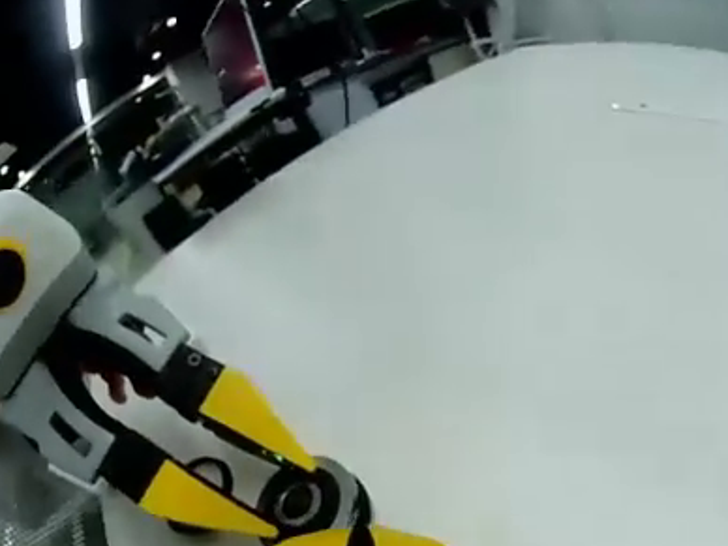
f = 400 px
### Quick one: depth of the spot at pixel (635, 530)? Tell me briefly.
8.1 centimeters from the camera.

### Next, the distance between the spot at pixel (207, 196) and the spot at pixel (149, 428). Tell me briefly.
Around 357.2 centimeters, point to point.

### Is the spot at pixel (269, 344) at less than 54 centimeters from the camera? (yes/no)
Yes

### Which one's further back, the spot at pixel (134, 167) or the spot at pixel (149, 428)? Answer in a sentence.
The spot at pixel (134, 167) is further.

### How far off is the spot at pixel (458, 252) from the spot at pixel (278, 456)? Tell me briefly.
Around 16.2 centimeters.

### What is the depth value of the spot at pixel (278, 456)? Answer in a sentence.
Its depth is about 12.9 centimeters.

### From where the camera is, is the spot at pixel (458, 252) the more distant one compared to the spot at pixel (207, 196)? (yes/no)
No

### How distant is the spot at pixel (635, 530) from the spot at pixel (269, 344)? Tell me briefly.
21.9 centimeters

